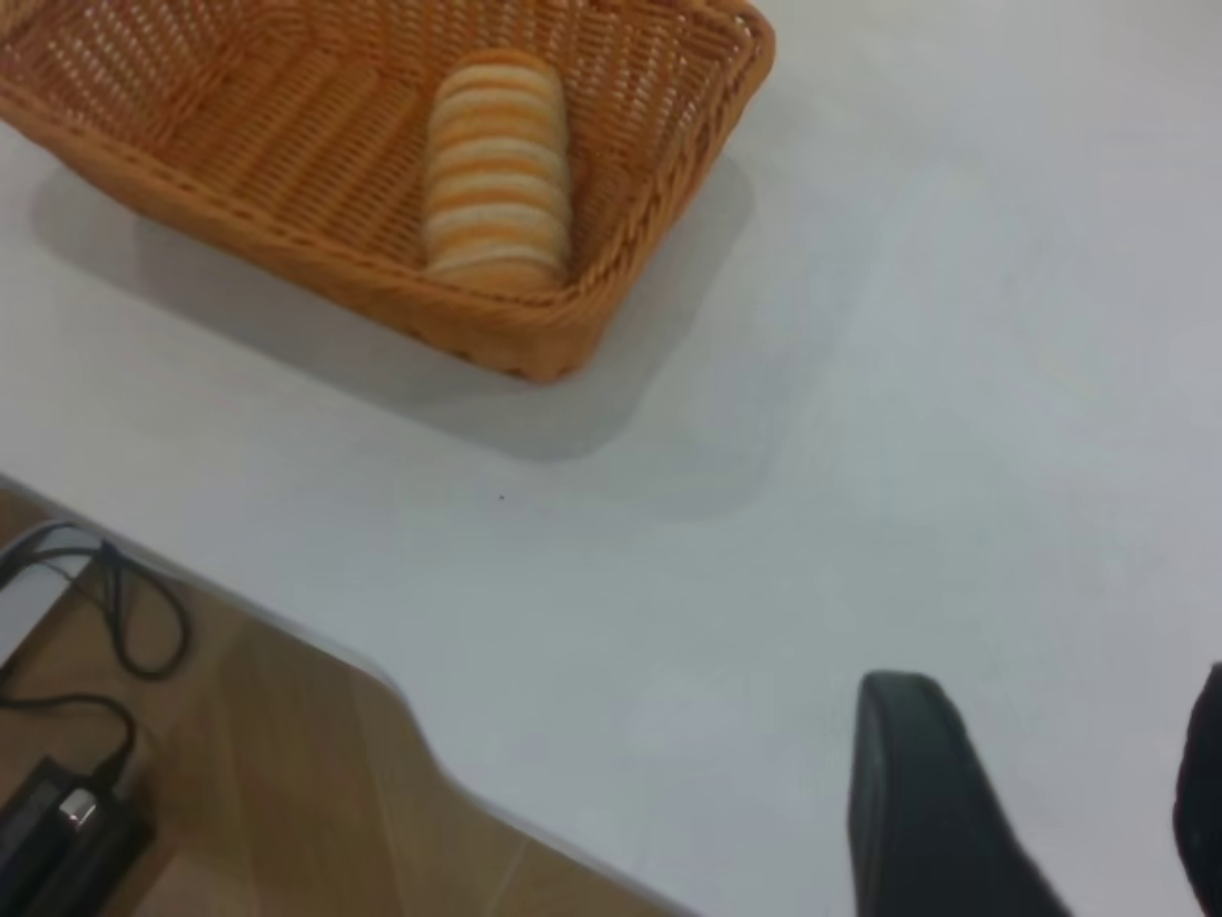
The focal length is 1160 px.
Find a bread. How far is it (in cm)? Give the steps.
Pixel: (497, 170)
Opposite edges: (426, 169), (570, 174)
Size in the image = sqrt((570 - 426)^2 + (174 - 169)^2) = 144 px
True size ≈ 6.1 cm
Depth = focal length * true size / size in the image = 1160 * 6.1 / 144 = 49.1 cm
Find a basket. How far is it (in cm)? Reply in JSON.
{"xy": [554, 325], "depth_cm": 40.4}
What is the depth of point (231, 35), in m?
0.571
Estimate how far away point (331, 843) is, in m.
1.259
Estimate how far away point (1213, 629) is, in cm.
45.7
